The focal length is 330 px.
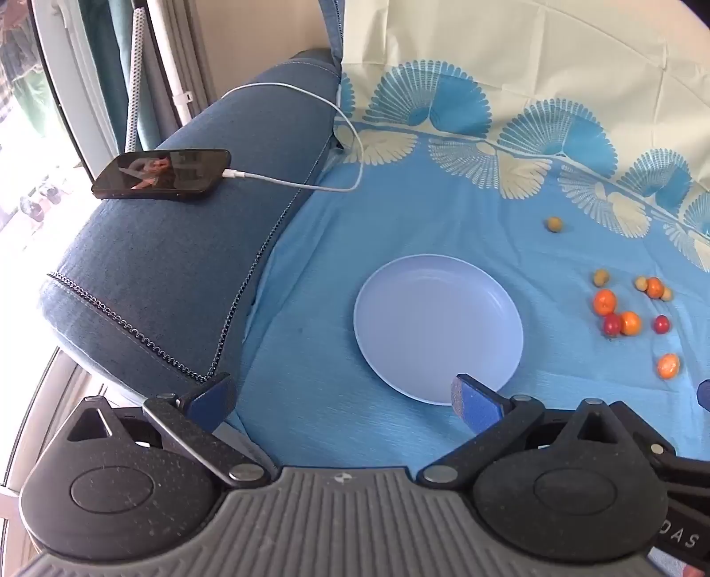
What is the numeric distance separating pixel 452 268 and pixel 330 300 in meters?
0.159

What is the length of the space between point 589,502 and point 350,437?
0.279 m

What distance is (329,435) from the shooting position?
30.2 centimetres

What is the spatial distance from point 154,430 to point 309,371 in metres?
0.261

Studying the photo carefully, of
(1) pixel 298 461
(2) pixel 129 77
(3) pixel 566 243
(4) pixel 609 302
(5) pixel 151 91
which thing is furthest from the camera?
(5) pixel 151 91

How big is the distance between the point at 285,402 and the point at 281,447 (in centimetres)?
4.7

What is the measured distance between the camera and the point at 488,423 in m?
0.100

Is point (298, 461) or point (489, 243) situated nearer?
point (298, 461)

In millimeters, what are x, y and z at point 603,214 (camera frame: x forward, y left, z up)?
(495, -512, 165)

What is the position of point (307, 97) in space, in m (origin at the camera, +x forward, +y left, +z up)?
(0.480, 0.065, 0.335)

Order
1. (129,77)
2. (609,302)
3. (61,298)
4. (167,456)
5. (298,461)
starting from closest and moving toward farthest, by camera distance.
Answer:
(167,456), (61,298), (298,461), (609,302), (129,77)

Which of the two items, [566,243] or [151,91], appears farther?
[151,91]

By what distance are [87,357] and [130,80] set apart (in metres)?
0.621

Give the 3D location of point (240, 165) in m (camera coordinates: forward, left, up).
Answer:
(0.344, 0.121, 0.150)

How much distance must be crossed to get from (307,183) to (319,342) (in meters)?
0.271

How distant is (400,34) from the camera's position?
0.475m

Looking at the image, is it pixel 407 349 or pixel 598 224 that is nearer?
pixel 407 349

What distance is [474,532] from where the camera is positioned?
0.043 m

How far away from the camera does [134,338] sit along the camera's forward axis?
22.2 cm

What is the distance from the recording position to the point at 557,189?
530mm

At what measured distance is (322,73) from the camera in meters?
0.545

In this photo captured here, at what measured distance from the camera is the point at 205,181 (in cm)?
28.4

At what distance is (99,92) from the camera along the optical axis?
1.886 ft
